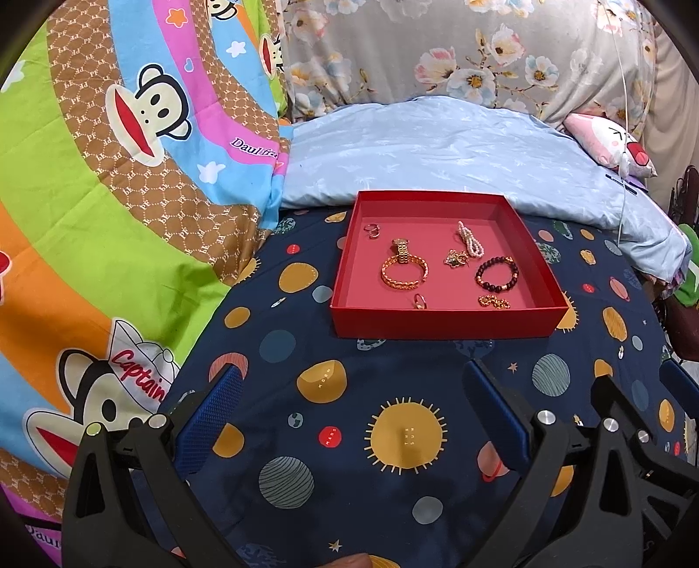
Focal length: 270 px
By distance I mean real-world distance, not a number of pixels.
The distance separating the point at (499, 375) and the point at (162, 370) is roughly 37 cm.
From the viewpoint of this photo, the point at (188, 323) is 31 cm away.
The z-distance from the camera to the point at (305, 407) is 23 cm.
